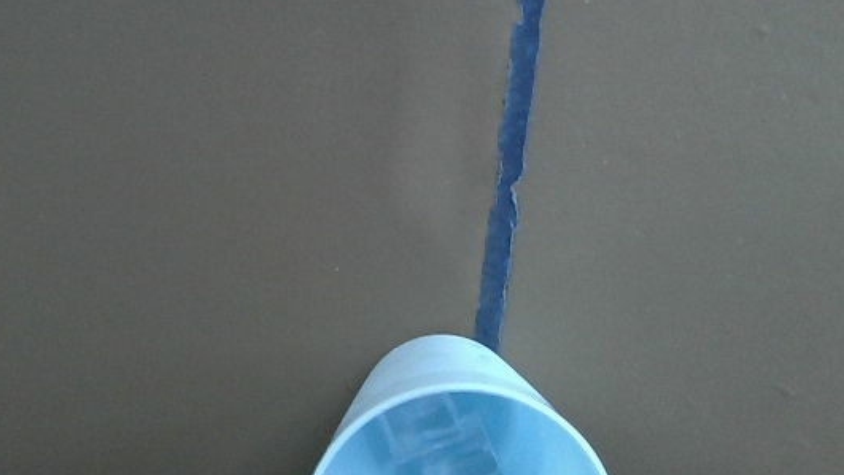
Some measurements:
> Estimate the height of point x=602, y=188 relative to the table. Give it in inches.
0.0
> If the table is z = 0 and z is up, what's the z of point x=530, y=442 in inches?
1.0
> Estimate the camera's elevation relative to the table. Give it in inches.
9.8
